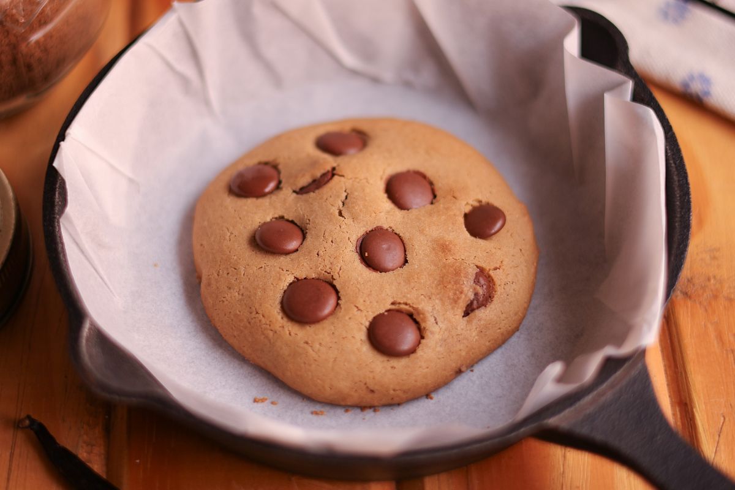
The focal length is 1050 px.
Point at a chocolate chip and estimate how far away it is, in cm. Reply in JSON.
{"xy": [309, 301], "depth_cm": 31.2}
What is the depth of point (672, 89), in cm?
38.3
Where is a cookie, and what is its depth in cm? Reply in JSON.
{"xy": [364, 260], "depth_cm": 32.2}
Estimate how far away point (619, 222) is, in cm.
32.5
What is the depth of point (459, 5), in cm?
36.5
